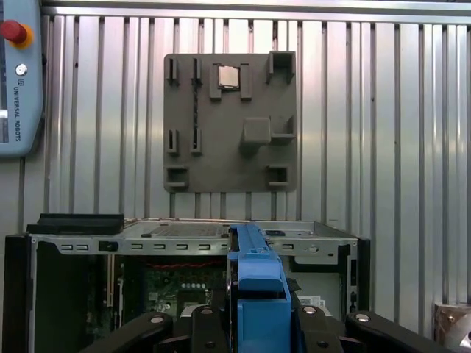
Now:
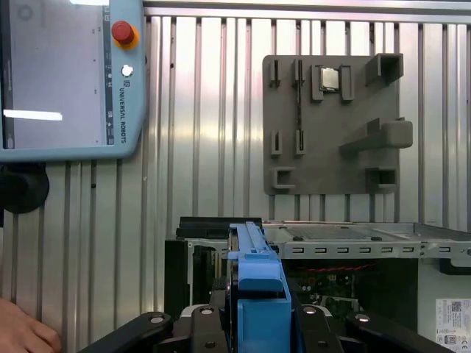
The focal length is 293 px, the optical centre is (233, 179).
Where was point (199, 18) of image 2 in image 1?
[102, 17]
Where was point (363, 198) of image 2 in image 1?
[264, 196]
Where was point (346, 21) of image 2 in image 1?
[250, 20]
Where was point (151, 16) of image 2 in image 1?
[55, 15]
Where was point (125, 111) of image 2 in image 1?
[19, 110]
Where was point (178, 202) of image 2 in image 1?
[80, 200]
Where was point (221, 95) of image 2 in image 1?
[123, 94]
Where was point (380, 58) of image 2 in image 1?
[272, 55]
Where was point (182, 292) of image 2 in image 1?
[24, 286]
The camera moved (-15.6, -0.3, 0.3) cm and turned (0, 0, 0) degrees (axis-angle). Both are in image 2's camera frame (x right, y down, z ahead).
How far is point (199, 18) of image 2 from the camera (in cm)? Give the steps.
Match in image 1: (102, 17)
Lens distortion: small
Corrected for the turn = (102, 17) rotated by (0, 0, 0) degrees = (102, 17)
Shift in x = 102 - 199 = -97 px
Pixels from centre = 102 - 233 = -131 px
Depth = (focal length * move right - pixels from centre * move ahead) / shift = (293 * (-15.6) - (-131) * 0.3) / (-97) = (-4570.8 - (-39.3)) / (-97) = -4531.5 / (-97) = 46.7 cm
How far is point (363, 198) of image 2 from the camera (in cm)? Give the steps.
Match in image 1: (264, 196)
Lens distortion: small
Corrected for the turn = (264, 196) rotated by (0, 0, 0) degrees = (264, 196)
Shift in x = 264 - 363 = -99 px
Pixels from centre = 264 - 233 = 31 px
Depth = (focal length * move right - pixels from centre * move ahead) / shift = (293 * (-15.6) - 31 * 0.3) / (-99) = (-4570.8 - 9.3) / (-99) = -4580.1 / (-99) = 46.3 cm
